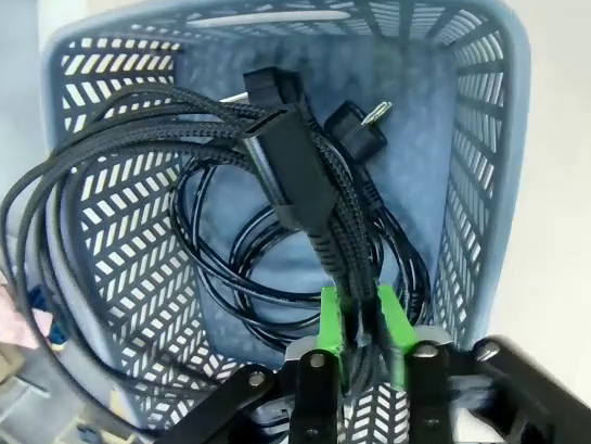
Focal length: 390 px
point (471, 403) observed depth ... 98 millimeters.
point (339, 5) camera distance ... 142 millimeters.
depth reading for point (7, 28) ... 1382 millimeters.
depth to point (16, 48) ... 1409 millimeters.
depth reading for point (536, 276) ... 263 millimeters.
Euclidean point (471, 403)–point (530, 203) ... 199 millimeters.
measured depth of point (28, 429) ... 3207 millimeters.
